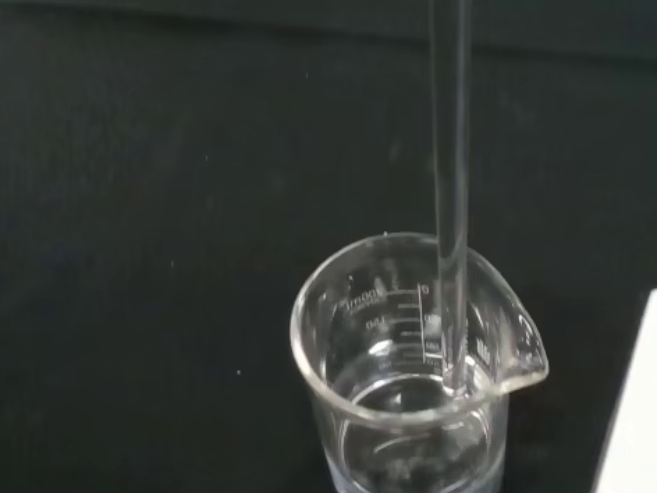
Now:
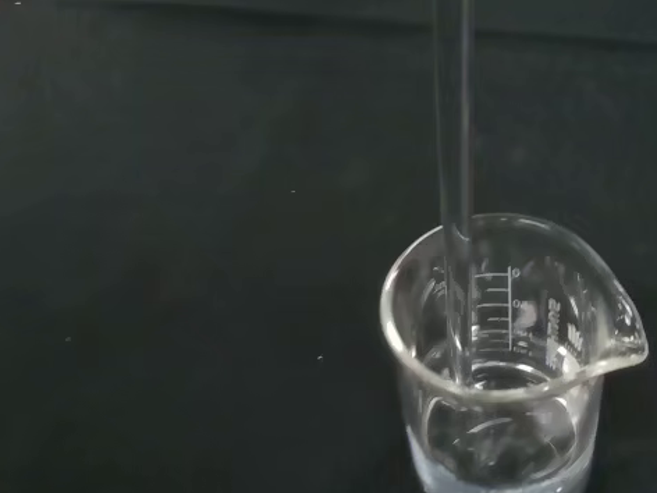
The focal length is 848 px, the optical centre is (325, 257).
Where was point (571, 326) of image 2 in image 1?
[479, 341]
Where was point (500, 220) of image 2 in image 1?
[405, 240]
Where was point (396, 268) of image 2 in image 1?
[306, 287]
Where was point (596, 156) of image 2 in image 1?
[507, 163]
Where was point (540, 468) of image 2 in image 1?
[451, 483]
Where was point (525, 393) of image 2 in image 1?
[435, 414]
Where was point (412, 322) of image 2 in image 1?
[322, 341]
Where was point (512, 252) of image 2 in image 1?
[419, 270]
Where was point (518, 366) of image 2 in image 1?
[432, 378]
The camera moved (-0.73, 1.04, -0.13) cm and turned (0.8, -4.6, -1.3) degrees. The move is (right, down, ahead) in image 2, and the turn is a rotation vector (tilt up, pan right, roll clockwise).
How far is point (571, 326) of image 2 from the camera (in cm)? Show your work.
In image 1: (479, 341)
Lens distortion: small
With the camera's turn undone = (479, 341) rotated by (-0.8, 4.6, 1.3) degrees = (549, 359)
Shift in y = 359 − 326 = 33 px
Pixels from centre = 359 − 257 = 102 px
Depth = (focal length × move down − pixels from centre × move ahead) / shift = (848 × 1.04 − 102 × (-0.13)) / 33 = (881.92 − (-13.26)) / 33 = 895.18 / 33 = 27.1 cm
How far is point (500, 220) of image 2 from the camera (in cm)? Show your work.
In image 1: (405, 240)
Lens distortion: small
With the camera's turn undone = (405, 240) rotated by (-0.8, 4.6, 1.3) degrees = (475, 254)
Shift in y = 254 − 220 = 34 px
Pixels from centre = 254 − 257 = -3 px
Depth = (focal length × move down − pixels from centre × move ahead) / shift = (848 × 1.04 − (-3) × (-0.13)) / 34 = (881.92 − 0.39) / 34 = 881.53 / 34 = 25.9 cm
